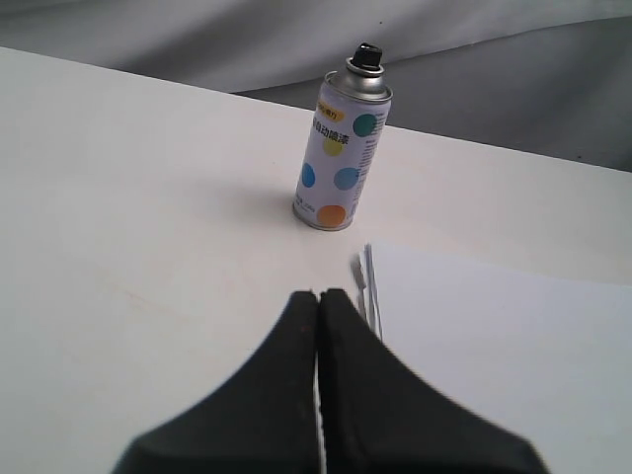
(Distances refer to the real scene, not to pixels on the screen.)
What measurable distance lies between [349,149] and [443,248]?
0.475 feet

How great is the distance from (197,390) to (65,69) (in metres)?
0.483

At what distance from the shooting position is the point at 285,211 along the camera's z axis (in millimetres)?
462

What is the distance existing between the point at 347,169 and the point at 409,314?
0.130 metres

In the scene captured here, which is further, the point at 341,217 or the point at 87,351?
the point at 341,217

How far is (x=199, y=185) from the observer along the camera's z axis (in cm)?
46.6

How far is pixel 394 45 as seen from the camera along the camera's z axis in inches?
35.69

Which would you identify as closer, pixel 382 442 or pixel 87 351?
pixel 382 442

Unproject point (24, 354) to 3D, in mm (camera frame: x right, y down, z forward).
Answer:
(-170, 82, 289)

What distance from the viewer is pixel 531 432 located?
31.5 cm

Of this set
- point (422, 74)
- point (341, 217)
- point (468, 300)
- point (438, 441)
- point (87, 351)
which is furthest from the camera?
point (422, 74)

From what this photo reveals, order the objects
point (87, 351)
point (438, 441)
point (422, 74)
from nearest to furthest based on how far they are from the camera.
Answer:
point (438, 441)
point (87, 351)
point (422, 74)

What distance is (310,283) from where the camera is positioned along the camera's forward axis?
0.388m

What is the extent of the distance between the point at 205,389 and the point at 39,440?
87mm

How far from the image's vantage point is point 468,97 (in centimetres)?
98.6

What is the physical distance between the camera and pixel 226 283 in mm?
368

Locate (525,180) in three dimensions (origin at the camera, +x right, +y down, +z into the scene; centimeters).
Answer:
(27.2, -4.5, 63.0)

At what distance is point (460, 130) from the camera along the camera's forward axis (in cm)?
103.0

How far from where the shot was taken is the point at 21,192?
15.92 inches

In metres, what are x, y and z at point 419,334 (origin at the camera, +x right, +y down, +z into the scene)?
(0.078, 0.089, 0.363)

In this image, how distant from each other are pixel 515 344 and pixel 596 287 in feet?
0.469

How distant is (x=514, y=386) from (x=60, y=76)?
1.906ft

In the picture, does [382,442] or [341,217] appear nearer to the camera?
[382,442]
